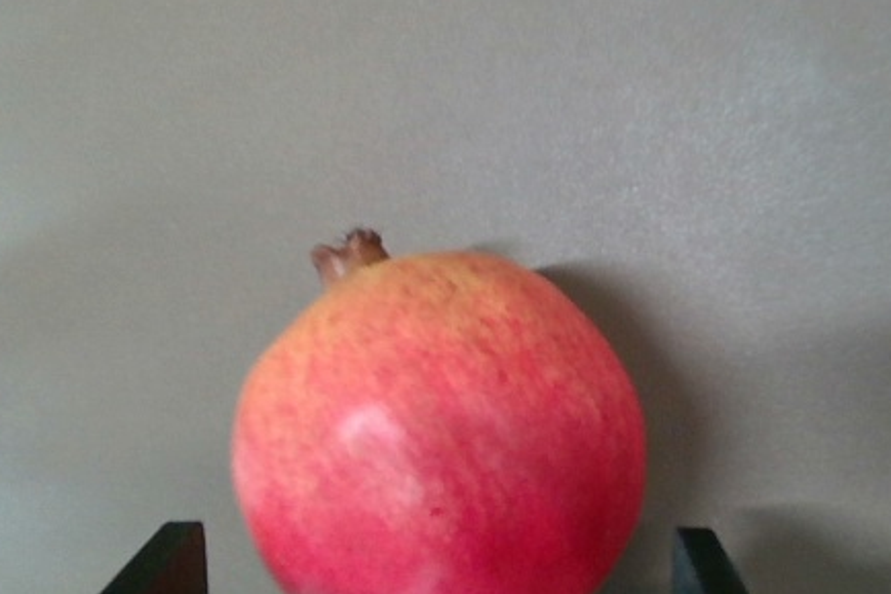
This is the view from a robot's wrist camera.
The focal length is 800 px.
Question: The pomegranate at (x=438, y=449) within 2 centimeters of the fingers' ends?
Answer: No

